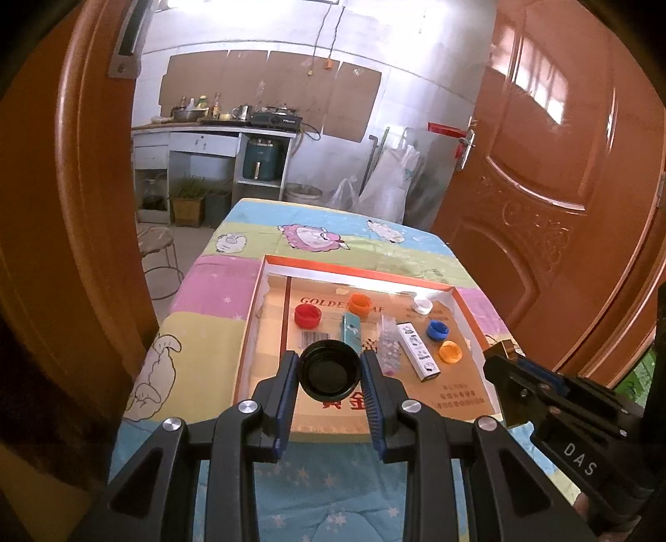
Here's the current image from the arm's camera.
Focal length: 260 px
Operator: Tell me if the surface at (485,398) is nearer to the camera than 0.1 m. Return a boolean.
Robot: False
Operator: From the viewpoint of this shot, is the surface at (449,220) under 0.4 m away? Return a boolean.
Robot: False
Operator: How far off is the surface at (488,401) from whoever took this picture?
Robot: Approximately 0.253 m.
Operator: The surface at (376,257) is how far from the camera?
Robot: Approximately 0.463 m.
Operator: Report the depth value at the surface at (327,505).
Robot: Approximately 0.146 m.
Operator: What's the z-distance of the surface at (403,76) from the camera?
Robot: Approximately 1.449 m.
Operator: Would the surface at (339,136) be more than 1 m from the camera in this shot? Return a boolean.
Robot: True
